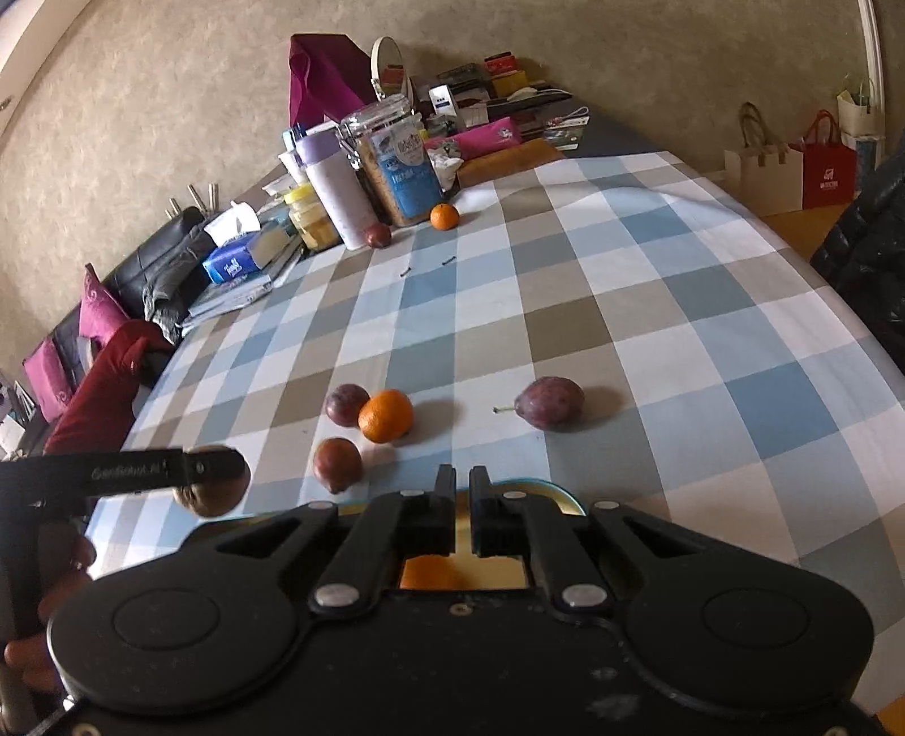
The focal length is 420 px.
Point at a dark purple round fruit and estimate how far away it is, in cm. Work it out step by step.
Location: (551, 402)
Opposite edges: (530, 424), (572, 381)
Apparent size = √((572 − 530)² + (424 − 381)²) = 60 px
Physical size ≈ 3.7 cm
Distance from the camera = focal length × physical size ÷ apparent size = 420 × 3.7 ÷ 60 = 25.9 cm
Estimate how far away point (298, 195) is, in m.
0.60
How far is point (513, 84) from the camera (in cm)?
122.2
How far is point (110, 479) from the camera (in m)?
0.13
